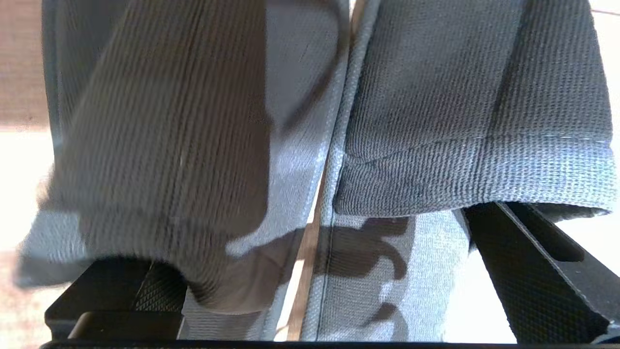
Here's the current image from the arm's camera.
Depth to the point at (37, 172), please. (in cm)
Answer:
11 centimeters
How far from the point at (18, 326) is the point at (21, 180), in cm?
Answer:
6 centimeters
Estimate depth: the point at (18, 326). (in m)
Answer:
0.12 meters
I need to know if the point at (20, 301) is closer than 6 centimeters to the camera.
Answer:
nope
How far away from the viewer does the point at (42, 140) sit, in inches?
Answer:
4 inches
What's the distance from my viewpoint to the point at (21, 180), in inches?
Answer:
4 inches
